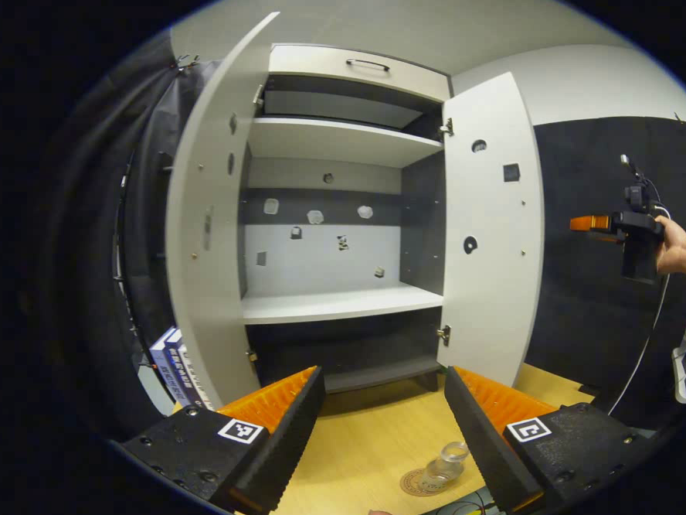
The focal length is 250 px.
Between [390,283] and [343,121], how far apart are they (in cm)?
62.2

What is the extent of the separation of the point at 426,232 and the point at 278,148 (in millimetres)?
472

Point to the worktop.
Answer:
[369,445]

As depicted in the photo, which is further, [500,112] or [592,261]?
[592,261]

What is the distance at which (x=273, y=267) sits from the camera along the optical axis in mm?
679

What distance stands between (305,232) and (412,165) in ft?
1.28

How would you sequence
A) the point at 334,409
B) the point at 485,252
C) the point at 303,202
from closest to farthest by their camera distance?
the point at 485,252, the point at 334,409, the point at 303,202

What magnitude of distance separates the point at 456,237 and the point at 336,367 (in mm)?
447

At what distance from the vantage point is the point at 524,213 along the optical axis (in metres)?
0.32

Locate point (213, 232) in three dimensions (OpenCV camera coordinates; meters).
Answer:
(-0.161, -0.035, 0.274)

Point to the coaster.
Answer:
[412, 481]

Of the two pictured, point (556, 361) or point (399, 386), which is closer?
point (399, 386)

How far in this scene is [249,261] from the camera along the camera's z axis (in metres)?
0.66

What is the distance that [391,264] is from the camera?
2.573ft

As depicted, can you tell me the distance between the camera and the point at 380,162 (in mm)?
701

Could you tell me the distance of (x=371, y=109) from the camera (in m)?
0.59

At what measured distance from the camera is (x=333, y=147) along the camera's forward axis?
579 mm

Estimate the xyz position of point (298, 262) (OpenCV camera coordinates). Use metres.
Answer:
(-0.128, 0.016, 0.698)

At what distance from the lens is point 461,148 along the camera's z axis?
1.471ft
